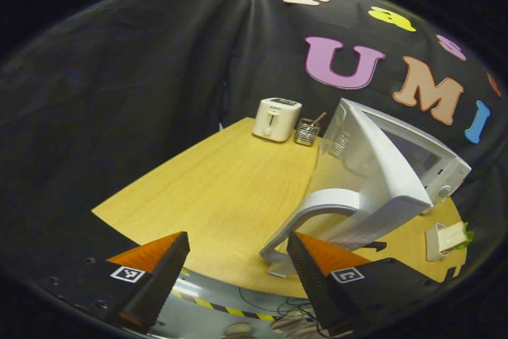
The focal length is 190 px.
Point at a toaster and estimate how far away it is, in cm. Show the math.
Pixel: (276, 119)
Edges: (256, 112), (295, 125)
Span in the image = sqrt((295 - 256)^2 + (125 - 112)^2) = 41 px
Actual span ≈ 13.9 cm
Distance from the camera = focal length * actual span / span in the image = 190 * 13.9 / 41 = 64.4 cm
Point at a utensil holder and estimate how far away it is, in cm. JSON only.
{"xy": [305, 131], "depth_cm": 66.2}
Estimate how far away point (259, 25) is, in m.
0.559
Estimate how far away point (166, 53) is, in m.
0.453
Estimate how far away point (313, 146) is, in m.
0.674
